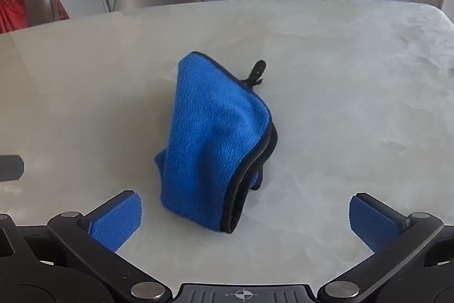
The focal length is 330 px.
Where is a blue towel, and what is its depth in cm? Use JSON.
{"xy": [218, 141], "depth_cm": 33.6}
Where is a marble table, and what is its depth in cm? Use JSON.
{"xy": [398, 110], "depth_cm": 41.5}
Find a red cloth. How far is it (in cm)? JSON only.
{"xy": [8, 1], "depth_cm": 97.9}
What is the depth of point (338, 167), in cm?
36.0
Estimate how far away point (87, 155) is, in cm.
40.3
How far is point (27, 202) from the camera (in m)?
0.350
